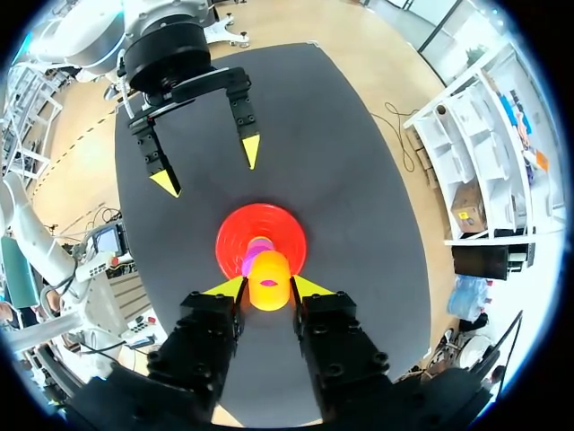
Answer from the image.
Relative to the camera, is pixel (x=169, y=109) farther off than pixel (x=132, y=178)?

nope

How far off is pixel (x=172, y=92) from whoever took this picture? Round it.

13 cm

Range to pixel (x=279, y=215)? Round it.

34 cm

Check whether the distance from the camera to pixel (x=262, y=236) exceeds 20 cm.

yep

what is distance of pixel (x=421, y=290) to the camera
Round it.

36 cm

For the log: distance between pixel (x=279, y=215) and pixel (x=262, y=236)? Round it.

5 cm

